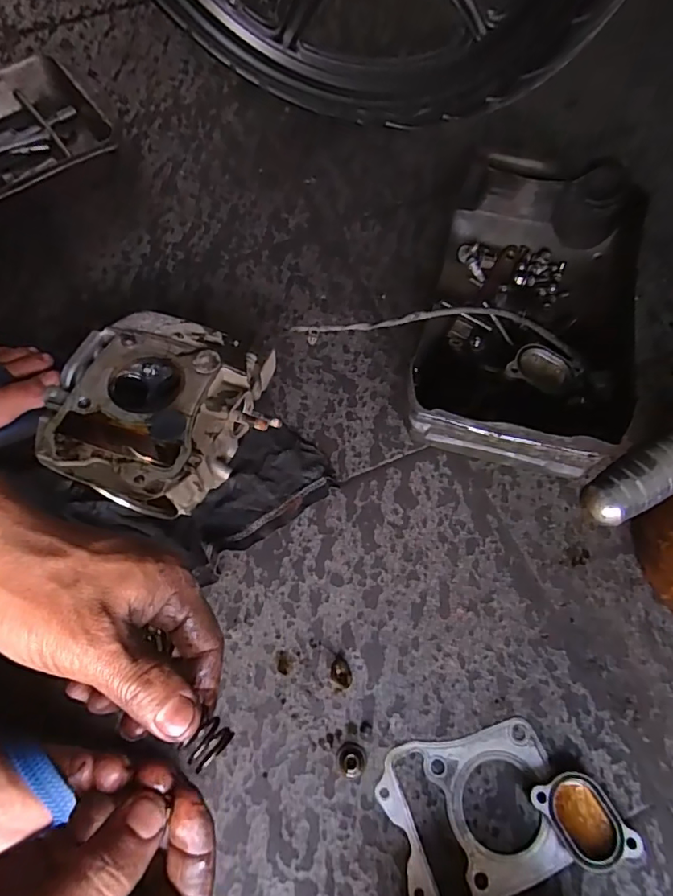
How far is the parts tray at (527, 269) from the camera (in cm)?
48.8
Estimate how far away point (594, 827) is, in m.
0.338
